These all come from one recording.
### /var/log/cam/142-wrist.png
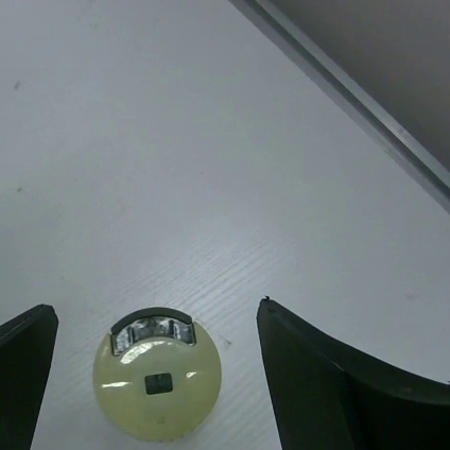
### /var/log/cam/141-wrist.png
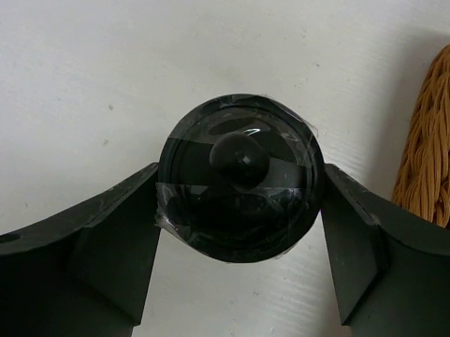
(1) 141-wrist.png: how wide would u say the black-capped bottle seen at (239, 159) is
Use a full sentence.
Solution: The real width of the black-capped bottle seen at (239, 159) is roughly 5.9 centimetres.
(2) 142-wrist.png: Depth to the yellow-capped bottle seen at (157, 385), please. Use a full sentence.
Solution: The camera is separated from the yellow-capped bottle seen at (157, 385) by 14.8 centimetres.
